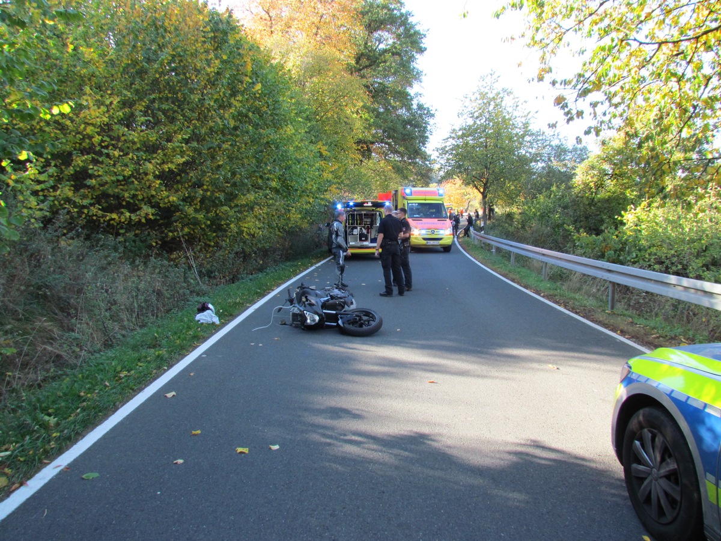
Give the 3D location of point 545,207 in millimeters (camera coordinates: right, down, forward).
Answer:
(8444, -2888, 23969)

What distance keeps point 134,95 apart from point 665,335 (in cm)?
1141

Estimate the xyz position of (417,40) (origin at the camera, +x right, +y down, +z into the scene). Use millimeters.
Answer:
(4076, -16324, 37375)

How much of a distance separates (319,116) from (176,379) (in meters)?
21.8

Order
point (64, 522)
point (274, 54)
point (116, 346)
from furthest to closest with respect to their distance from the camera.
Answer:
point (274, 54) > point (116, 346) > point (64, 522)

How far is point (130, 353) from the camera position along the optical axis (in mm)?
6504

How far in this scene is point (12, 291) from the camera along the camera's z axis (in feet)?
23.4

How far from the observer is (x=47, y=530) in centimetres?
296

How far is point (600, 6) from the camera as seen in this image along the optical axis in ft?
27.0

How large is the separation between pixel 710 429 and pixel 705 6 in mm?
8263

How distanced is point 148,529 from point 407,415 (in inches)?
91.4

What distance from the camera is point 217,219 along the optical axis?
43.9ft

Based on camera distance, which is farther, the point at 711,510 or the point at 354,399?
the point at 354,399

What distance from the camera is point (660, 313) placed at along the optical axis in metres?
10.2

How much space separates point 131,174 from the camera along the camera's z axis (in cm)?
1180

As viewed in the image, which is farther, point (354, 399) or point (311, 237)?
point (311, 237)

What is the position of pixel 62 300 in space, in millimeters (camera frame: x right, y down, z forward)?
(-4513, 451, 7977)

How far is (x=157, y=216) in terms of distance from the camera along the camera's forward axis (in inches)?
492

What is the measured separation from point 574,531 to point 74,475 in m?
3.23

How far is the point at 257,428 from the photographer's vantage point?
436 centimetres

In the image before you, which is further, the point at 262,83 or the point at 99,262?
the point at 262,83

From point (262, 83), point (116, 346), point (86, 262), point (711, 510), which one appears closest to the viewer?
point (711, 510)

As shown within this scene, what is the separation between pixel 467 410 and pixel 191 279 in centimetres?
916
